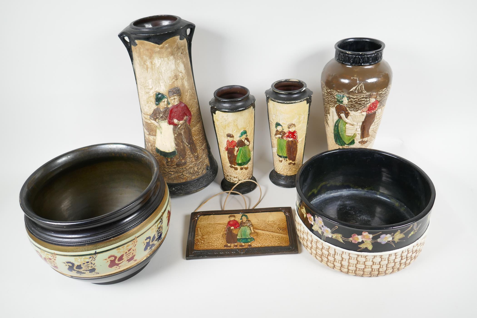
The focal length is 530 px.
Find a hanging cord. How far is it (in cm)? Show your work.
Location: (234, 192)
Endpoints: (193, 211), (261, 190)
Size in the image = √((261 − 193)² + (211 − 190)²) = 71 px
Physical size ≈ 14.0 cm
Distance = focal length × physical size ÷ size in the image = 530 × 14.0 ÷ 71 = 104.5 cm
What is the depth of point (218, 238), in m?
0.935
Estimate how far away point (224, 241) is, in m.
0.928
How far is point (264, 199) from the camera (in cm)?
103.8
